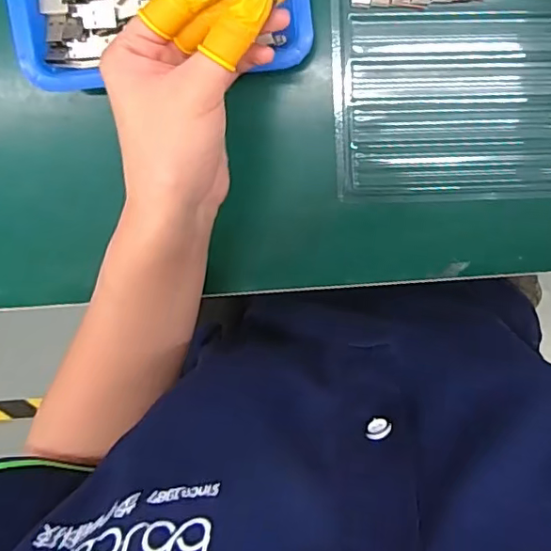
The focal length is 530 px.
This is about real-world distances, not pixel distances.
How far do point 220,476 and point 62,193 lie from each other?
0.228m

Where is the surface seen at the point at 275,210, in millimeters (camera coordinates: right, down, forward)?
(2, -47, 364)

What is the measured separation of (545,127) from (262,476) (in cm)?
26.0

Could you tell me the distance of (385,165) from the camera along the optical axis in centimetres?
33.3

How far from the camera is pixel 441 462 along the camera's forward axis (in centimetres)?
21.3

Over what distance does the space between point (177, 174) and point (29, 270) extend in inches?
7.15

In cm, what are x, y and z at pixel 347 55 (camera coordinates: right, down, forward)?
(4.5, -14.0, 31.4)

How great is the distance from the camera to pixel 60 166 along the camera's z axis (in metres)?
0.368

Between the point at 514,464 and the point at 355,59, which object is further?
the point at 355,59

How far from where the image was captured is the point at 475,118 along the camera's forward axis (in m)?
0.322

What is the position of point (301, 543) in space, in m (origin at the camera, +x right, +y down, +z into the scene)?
(0.011, 0.086, 0.198)

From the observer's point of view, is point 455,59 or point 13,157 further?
point 13,157

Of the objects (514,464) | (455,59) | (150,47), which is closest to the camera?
(514,464)

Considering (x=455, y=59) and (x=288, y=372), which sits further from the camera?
(x=455, y=59)

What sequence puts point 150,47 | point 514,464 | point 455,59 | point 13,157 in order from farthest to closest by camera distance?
point 13,157 → point 455,59 → point 150,47 → point 514,464

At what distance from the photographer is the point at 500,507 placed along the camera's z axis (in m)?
0.201

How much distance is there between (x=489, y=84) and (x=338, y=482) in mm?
251

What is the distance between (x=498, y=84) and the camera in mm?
312

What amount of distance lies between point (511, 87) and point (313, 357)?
0.695 feet

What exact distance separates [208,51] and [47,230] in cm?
19.5

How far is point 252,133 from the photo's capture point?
0.359 meters

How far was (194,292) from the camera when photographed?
0.317m

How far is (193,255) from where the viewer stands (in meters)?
0.292
